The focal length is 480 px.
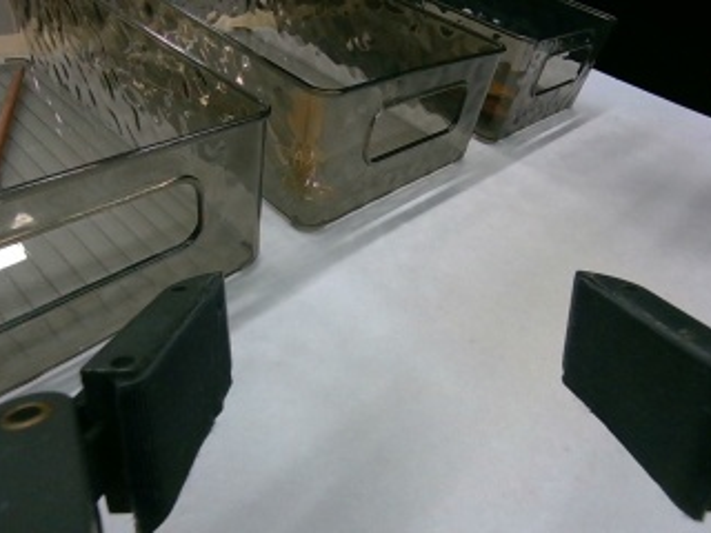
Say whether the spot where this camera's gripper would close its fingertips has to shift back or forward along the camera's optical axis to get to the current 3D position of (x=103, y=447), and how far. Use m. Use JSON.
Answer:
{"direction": "back", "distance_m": 0.049}

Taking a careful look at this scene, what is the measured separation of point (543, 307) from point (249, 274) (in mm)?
143

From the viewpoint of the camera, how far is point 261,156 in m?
0.188

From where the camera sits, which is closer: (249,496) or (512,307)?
(249,496)

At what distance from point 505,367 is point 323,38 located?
30.9 cm

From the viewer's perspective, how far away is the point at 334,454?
0.538ft

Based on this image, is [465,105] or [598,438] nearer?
[598,438]

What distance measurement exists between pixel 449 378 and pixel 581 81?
1.122 ft

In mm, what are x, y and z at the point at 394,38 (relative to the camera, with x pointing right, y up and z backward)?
(28, 161, -338)

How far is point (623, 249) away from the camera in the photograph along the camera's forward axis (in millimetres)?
285

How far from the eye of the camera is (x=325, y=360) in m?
0.193

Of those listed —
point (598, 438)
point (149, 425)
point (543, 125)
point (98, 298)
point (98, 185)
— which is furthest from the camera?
point (543, 125)

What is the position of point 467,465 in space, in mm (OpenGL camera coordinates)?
(40, -70, -169)

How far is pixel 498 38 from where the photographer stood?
1.035 feet

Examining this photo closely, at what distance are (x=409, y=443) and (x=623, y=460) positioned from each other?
83mm

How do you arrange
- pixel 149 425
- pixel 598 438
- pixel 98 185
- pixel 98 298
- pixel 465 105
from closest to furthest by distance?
1. pixel 149 425
2. pixel 98 185
3. pixel 98 298
4. pixel 598 438
5. pixel 465 105

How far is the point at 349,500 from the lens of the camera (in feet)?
0.503

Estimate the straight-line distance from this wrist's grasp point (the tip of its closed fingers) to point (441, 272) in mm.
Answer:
135

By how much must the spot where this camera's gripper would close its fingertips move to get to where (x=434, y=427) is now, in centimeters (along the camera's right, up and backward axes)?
(1.8, -5.3, -6.5)

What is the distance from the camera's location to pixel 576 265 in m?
0.266

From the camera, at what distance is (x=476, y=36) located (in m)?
0.292

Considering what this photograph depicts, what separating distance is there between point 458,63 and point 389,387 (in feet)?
0.569

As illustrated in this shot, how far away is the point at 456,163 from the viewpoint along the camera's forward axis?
0.329 m

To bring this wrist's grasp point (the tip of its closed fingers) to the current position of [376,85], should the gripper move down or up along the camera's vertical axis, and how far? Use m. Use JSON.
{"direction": "up", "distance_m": 0.087}

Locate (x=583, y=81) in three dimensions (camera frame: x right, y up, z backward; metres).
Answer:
(0.201, 0.163, -0.420)

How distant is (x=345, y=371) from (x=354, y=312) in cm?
3.2

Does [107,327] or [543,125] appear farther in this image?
[543,125]
